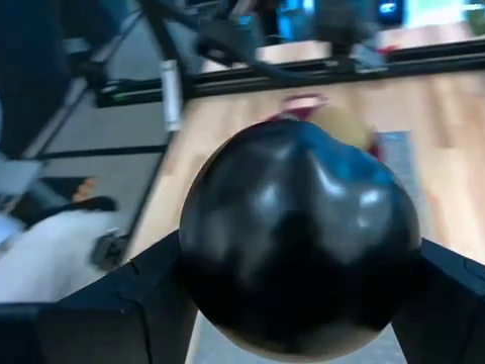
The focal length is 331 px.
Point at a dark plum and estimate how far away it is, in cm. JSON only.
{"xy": [295, 237], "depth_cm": 6.6}
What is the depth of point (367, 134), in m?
0.321
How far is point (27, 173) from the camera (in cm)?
90.0
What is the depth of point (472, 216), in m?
0.465
